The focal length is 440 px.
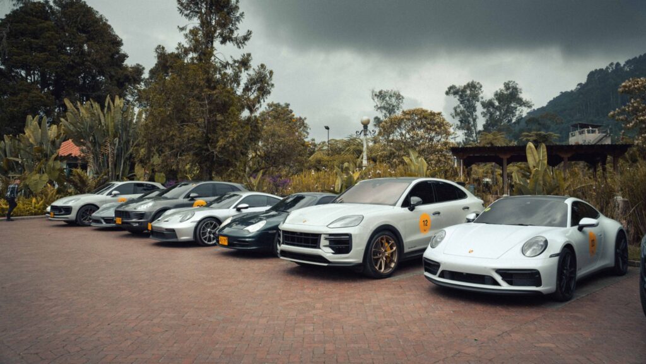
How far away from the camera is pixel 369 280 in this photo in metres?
7.01

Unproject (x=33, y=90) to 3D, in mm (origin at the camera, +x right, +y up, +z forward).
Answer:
(-25691, 8097, 39281)

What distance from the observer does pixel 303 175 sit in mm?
19000

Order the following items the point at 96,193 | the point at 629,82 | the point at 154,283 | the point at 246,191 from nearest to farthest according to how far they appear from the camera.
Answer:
1. the point at 154,283
2. the point at 246,191
3. the point at 96,193
4. the point at 629,82

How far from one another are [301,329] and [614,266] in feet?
18.1

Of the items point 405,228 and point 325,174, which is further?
point 325,174

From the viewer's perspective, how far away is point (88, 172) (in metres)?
24.2

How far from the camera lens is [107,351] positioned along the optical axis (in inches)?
161

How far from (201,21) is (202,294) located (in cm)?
1750

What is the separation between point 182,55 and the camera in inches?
797

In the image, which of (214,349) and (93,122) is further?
(93,122)

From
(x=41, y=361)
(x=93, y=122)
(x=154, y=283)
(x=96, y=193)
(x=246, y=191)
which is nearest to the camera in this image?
(x=41, y=361)

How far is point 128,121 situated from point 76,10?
2697cm

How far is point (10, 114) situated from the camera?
37969mm

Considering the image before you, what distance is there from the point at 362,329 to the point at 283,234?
2.97 metres

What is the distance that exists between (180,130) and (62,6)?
33.2 metres

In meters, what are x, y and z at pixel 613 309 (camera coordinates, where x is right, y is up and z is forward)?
(3.56, -1.57, 5.42)

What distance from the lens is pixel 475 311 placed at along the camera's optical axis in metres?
5.37

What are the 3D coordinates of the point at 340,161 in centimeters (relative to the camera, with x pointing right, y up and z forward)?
(166, 197, 4244)

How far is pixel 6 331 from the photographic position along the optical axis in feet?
15.4

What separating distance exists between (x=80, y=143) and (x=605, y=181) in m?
22.2

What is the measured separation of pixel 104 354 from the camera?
13.1 ft

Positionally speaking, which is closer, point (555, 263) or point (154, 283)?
point (555, 263)
